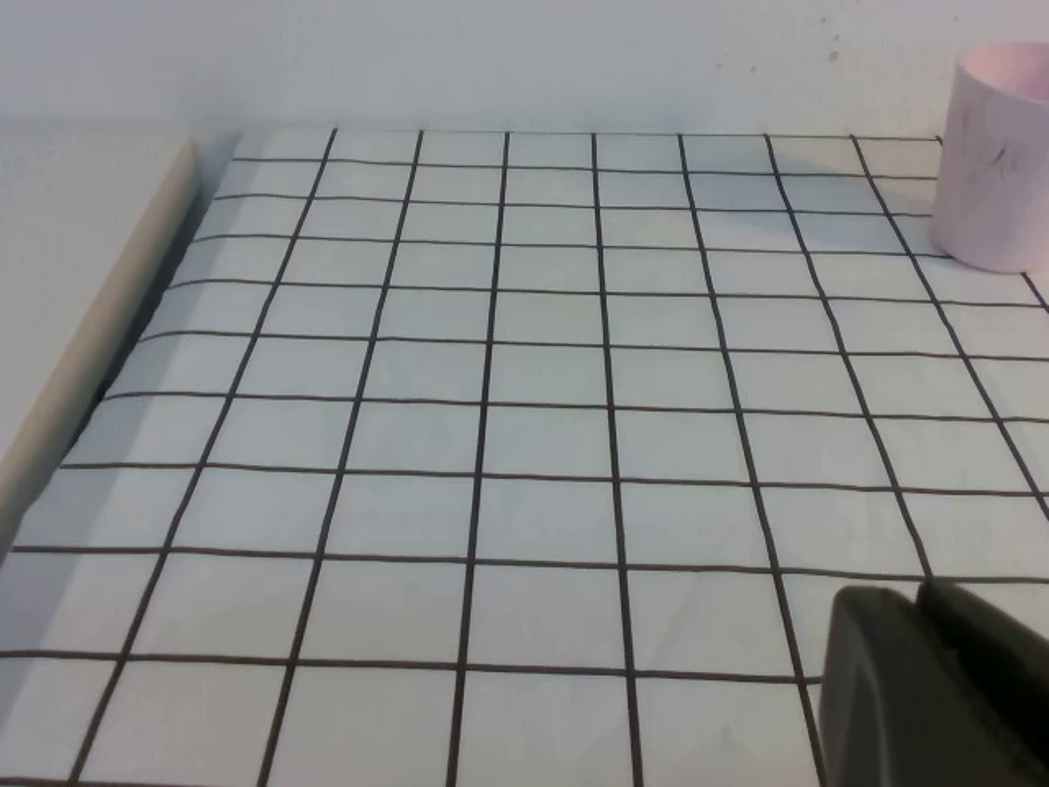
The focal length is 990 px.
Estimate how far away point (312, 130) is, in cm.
59.8
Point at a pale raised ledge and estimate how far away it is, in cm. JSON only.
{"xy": [82, 328], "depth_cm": 43.6}
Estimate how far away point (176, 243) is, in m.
0.56
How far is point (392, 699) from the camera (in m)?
0.30
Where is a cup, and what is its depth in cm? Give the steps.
Position in the image: (1000, 156)
Endpoints: (989, 45), (989, 271)
Size in pixels = 271 - 45 = 226 px
Actual size: about 11.1 cm
Distance = focal length * actual size / size in pixels = 990 * 11.1 / 226 = 48.6 cm
